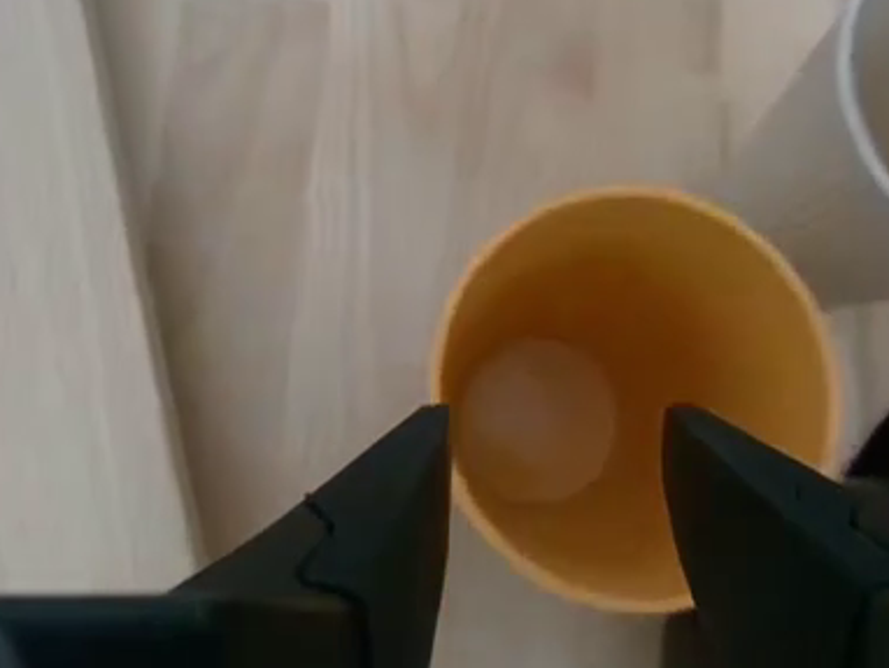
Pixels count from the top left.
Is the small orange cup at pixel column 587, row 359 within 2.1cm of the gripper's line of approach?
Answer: no
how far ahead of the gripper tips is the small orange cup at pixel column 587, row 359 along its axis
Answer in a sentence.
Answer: Looking down the gripper's axis, the fingertips are behind the small orange cup at pixel column 587, row 359 by 4.8in.
